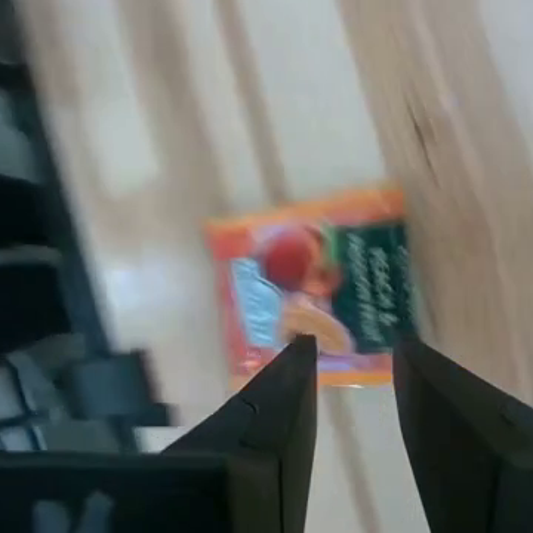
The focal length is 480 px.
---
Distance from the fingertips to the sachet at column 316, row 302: 5.7 cm.
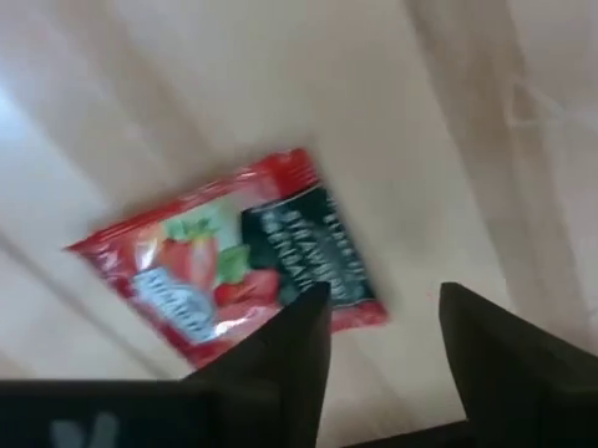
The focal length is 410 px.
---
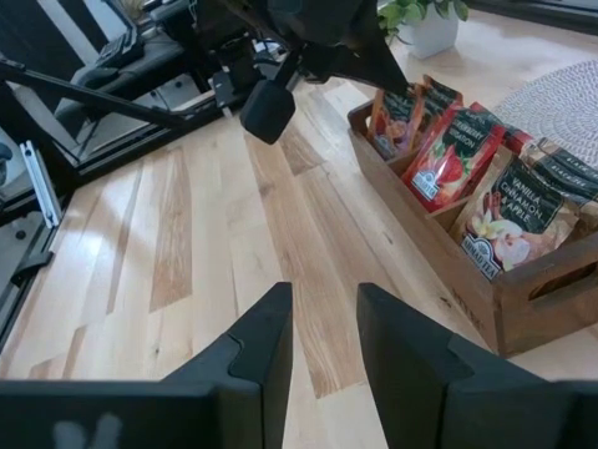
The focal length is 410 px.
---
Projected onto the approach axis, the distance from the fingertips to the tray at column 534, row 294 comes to 8.5 cm.
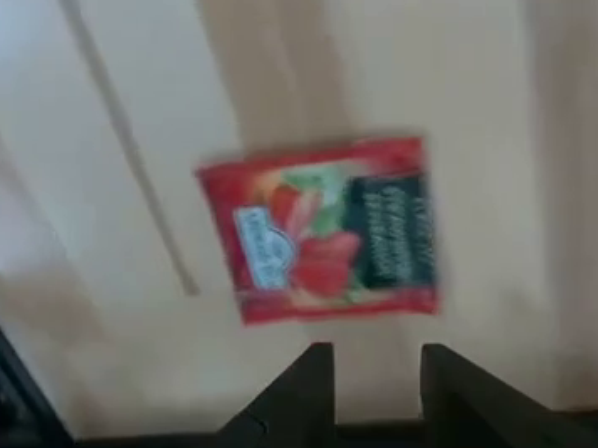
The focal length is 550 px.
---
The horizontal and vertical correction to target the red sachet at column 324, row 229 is 1.1 cm left and 0.2 cm up.
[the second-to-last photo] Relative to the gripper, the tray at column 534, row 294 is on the right.
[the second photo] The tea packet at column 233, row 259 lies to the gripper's left.
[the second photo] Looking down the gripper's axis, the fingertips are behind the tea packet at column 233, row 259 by 1.3 cm.
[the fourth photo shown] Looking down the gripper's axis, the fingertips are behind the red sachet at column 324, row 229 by 8.6 cm.
